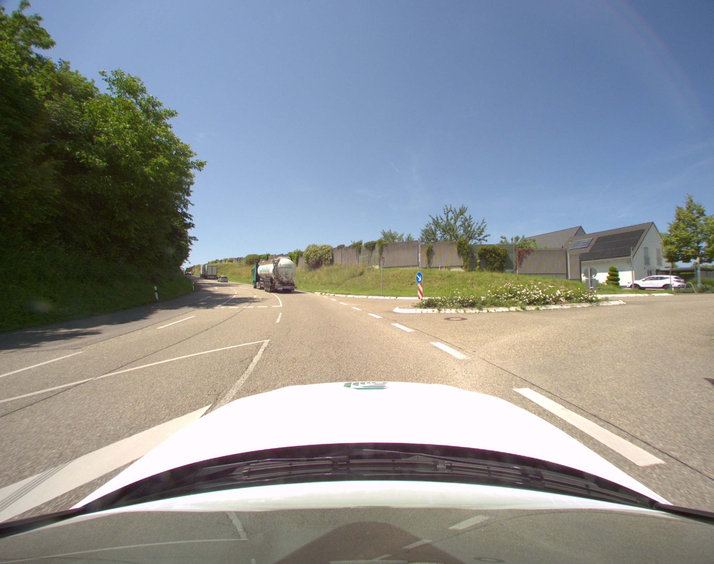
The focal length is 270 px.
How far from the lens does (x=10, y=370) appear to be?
16.0 ft

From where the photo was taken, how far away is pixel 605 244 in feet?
123

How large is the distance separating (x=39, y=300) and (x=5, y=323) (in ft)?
7.12

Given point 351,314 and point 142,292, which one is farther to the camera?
point 142,292

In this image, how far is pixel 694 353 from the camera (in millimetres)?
4945

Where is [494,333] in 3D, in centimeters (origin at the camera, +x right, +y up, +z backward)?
(355, -141, -715)

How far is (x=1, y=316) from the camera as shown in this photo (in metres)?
9.26

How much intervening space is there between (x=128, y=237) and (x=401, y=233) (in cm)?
3271

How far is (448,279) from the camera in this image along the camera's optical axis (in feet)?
85.7

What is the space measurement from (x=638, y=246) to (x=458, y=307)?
37.9m

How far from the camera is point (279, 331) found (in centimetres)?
830

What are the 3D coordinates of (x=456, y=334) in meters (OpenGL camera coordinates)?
(2.54, -1.44, -7.20)

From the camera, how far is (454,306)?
1208 centimetres

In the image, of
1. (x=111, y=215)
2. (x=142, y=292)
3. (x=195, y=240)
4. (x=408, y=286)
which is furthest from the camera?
(x=195, y=240)

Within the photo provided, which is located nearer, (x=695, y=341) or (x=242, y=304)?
(x=695, y=341)

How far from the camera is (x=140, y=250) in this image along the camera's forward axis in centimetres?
2201

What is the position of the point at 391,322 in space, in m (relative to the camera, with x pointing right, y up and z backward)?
(1.03, -1.46, -9.45)

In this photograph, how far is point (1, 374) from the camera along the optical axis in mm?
4654

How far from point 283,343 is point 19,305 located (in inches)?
454

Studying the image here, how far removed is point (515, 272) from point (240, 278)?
6525 centimetres

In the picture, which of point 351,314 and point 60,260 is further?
point 60,260

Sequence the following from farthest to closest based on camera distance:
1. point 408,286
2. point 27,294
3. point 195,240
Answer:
point 195,240
point 408,286
point 27,294

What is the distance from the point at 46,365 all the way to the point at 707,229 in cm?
3739
